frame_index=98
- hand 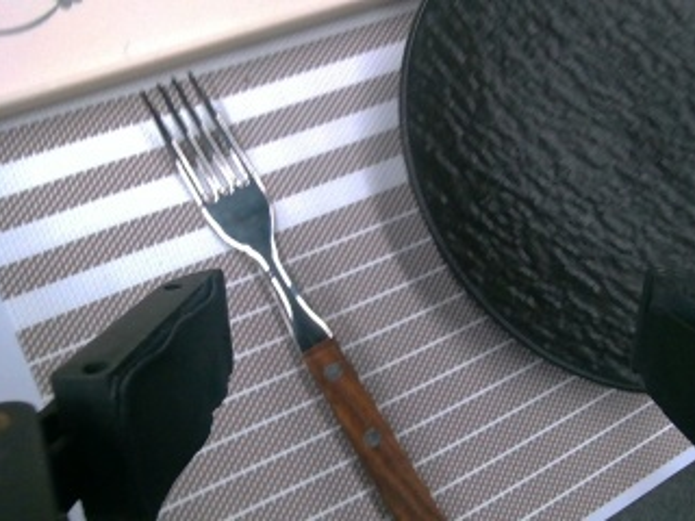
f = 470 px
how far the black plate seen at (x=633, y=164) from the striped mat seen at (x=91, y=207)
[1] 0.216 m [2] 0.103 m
1
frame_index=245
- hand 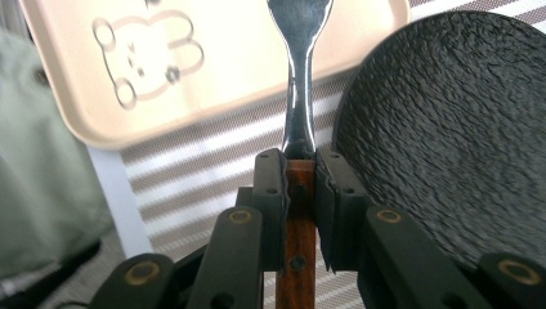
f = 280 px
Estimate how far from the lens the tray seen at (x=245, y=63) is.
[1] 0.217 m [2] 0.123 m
1
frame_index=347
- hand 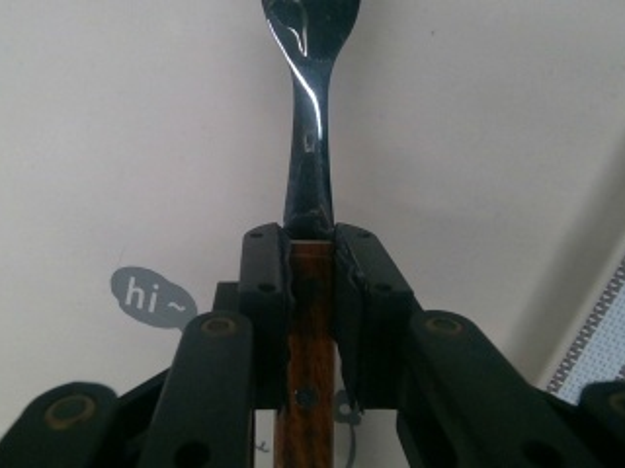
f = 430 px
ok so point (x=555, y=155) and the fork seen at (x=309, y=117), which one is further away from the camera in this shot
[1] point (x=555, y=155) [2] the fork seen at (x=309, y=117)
1
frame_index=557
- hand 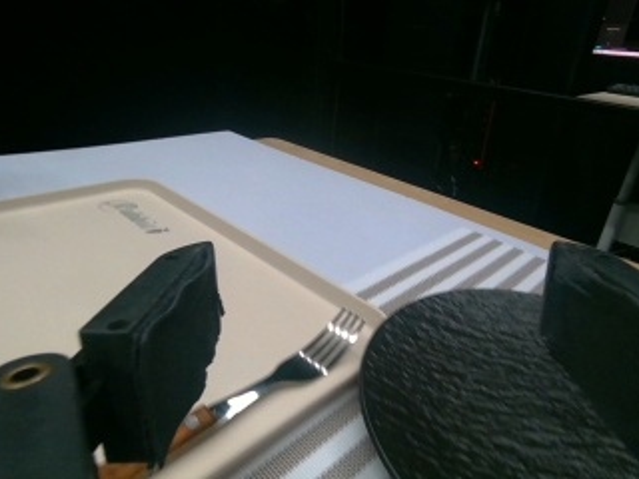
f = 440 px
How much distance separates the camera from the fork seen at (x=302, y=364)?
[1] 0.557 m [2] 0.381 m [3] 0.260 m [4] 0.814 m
3
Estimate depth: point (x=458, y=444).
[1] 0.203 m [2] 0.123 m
1
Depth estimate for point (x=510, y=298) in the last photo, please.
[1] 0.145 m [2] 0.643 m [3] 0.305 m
3
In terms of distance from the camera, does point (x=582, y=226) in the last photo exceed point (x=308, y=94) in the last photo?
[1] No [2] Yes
2
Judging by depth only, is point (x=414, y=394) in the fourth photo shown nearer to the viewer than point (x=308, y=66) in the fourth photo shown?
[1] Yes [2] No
1
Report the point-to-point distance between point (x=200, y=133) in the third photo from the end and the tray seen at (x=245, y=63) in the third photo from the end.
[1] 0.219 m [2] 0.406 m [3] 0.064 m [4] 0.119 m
3
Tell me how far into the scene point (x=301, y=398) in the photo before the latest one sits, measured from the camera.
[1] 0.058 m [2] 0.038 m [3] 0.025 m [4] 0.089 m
4
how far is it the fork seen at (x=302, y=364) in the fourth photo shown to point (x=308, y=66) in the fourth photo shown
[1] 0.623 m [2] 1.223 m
2
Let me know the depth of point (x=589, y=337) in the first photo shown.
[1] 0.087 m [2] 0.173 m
2
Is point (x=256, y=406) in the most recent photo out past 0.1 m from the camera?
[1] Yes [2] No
1
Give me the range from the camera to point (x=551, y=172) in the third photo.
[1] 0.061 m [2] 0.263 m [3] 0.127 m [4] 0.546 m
3
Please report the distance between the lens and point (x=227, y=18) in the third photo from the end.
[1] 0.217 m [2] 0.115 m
1
